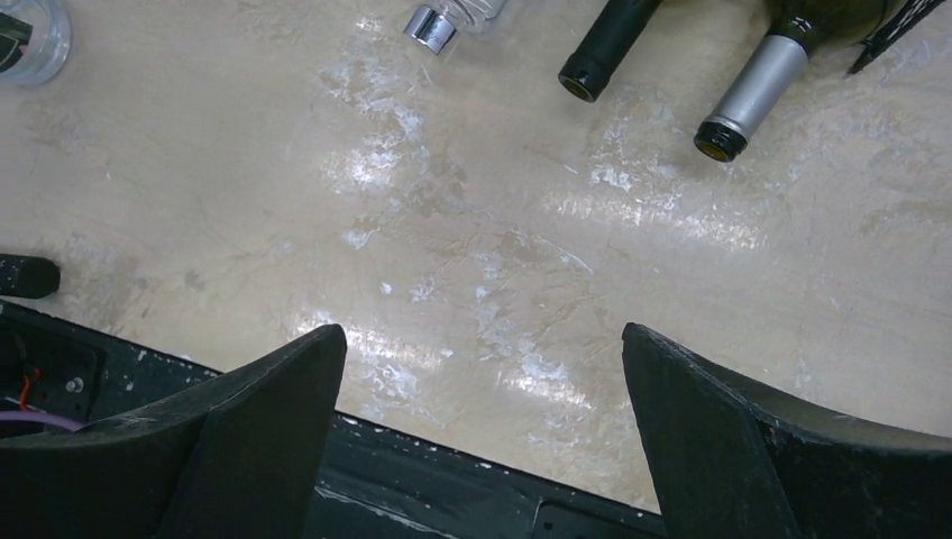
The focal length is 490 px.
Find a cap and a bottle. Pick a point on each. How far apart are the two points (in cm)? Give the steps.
Cap: at (431, 28), depth ≈ 30.5 cm
Bottle: at (593, 62), depth ≈ 29.3 cm
Offset in the image plane ≈ 10.2 cm
Depth offset = 30.5 - 29.3 = 1.2 cm
Total distance = sqrt(offset in the image plane^2 + depth offset^2) = sqrt(10.2^2 + 1.2^2) = 10.3 cm
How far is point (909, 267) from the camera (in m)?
0.31
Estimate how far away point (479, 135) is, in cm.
37.1
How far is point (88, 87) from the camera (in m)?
0.45
